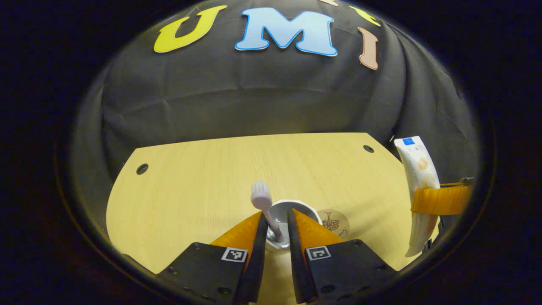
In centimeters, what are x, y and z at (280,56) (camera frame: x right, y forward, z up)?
(3.3, 34.7, 38.9)

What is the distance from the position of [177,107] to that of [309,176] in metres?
0.540

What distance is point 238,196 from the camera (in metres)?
0.286

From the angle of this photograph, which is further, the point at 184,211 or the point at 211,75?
the point at 211,75

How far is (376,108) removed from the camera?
0.510 meters

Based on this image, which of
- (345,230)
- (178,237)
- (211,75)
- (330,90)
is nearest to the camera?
(178,237)

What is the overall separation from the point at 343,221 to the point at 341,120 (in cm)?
50.6

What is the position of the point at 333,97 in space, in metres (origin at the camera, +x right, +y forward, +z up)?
(0.260, 0.477, 0.280)

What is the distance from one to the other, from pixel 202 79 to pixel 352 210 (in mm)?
632

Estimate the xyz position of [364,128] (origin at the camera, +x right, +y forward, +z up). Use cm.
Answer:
(50.6, 59.7, 17.4)

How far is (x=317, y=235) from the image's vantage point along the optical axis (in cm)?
9.0

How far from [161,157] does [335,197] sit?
0.564m

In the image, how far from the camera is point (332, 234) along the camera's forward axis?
8.7 cm

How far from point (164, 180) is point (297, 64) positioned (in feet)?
1.977

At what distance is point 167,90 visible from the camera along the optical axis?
1.110ft

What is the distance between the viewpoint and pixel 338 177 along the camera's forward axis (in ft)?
1.153

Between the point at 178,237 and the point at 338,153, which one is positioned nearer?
the point at 178,237

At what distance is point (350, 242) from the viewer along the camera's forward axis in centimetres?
6.3

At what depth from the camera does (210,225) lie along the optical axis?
0.218 m

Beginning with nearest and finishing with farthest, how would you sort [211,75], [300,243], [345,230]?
[300,243], [345,230], [211,75]

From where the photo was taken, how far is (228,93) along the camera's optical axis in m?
0.412

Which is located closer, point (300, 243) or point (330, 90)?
point (300, 243)

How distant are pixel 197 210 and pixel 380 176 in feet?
1.793
